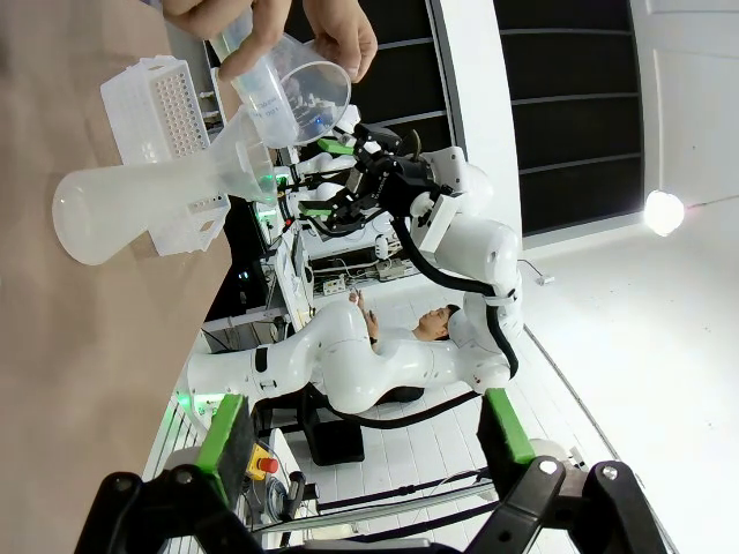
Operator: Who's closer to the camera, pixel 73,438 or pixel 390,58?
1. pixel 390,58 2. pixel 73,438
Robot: 2
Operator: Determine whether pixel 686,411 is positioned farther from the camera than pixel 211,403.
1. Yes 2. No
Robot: 1
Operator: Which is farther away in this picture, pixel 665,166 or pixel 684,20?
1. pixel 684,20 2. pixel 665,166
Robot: 2
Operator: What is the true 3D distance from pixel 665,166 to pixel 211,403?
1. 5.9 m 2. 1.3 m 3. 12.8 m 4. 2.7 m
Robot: 1
